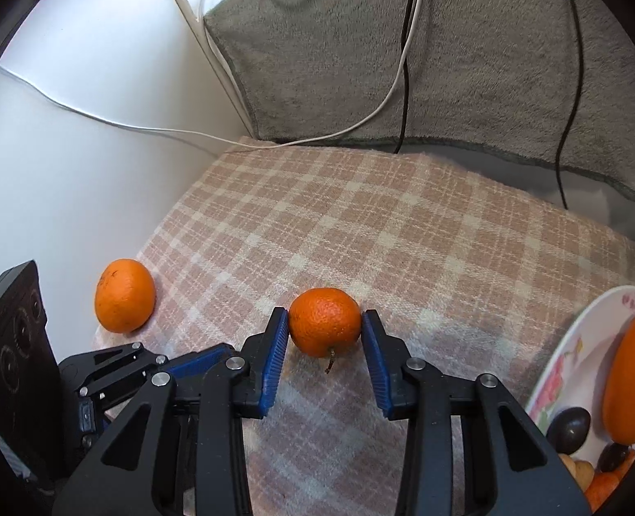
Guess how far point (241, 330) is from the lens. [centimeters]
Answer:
That's 16.1 cm.
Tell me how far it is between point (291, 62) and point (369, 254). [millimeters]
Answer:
approx 201 mm
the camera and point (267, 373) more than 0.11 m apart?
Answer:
no
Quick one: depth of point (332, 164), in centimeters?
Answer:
About 22.1 cm from the camera.
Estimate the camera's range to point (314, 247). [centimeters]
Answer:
It's about 17.8 cm away.
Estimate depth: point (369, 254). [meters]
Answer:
Around 0.162 m.
